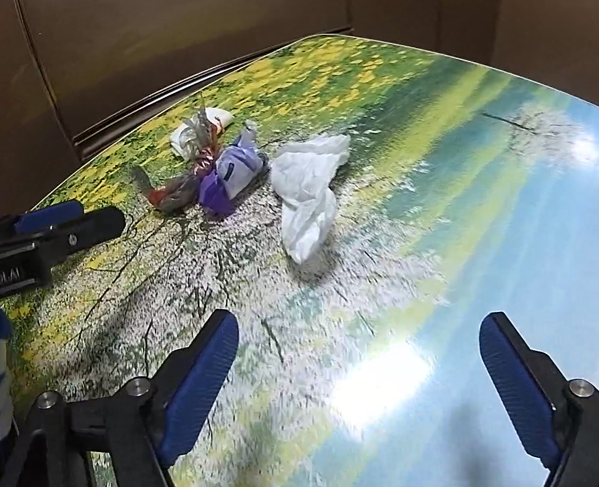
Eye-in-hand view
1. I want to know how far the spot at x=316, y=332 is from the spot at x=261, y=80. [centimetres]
Around 34.1 cm.
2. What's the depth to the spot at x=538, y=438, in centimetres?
Around 6.0 cm.
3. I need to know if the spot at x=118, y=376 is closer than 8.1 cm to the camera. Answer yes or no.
No.
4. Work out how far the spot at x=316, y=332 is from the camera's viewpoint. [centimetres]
Around 18.5 cm.
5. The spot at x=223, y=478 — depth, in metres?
Around 0.140 m.
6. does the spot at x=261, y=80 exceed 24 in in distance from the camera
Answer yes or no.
No.
